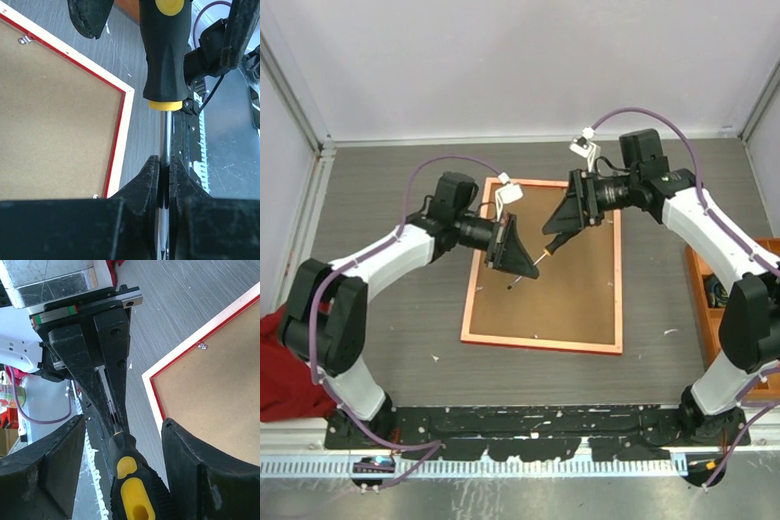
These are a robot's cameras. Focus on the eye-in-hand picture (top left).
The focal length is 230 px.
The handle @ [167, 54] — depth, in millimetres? 100 mm
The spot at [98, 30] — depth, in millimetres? 95 mm
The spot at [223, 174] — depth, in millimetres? 526 mm
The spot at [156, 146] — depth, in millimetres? 410 mm
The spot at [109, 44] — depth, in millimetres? 404 mm
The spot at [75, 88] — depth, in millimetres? 325 mm
